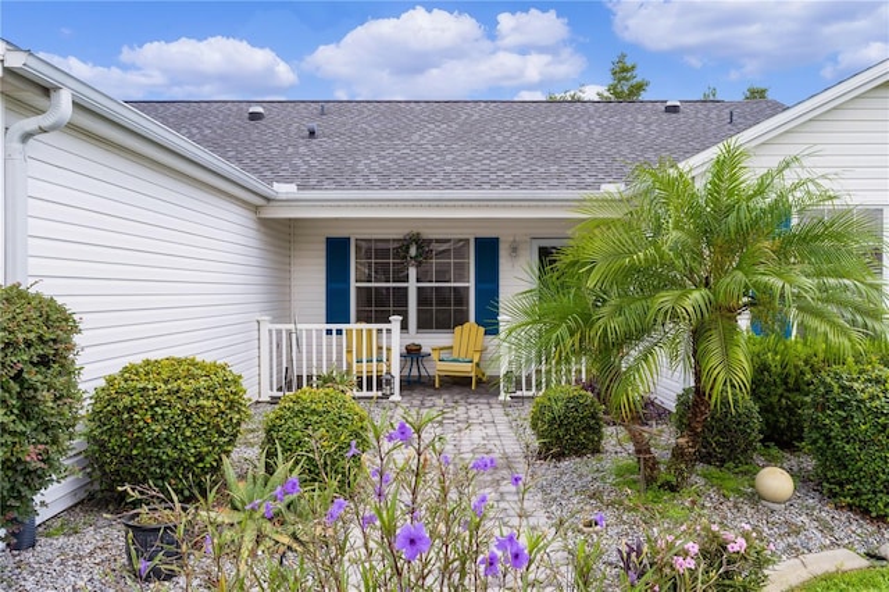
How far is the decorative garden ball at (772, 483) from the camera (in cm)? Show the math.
Endpoints: (754, 485), (794, 485)
True span: about 26.4 cm
Apparent span = 794 - 754 = 40 px
Focal length: about 590 px
Distance from the camera = focal length * true span / apparent span = 590 * 26.4 / 40 = 389.4 cm
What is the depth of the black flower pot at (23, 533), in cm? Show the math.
Endpoints: (26, 519), (26, 550)
True span: about 17.1 cm
Apparent span = 550 - 519 = 31 px
Distance from the camera = focal length * true span / apparent span = 590 * 17.1 / 31 = 325.5 cm
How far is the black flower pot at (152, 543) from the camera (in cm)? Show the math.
Endpoints: (141, 514), (141, 580)
True span: about 33.7 cm
Apparent span = 580 - 514 = 66 px
Distance from the camera = focal length * true span / apparent span = 590 * 33.7 / 66 = 301.3 cm
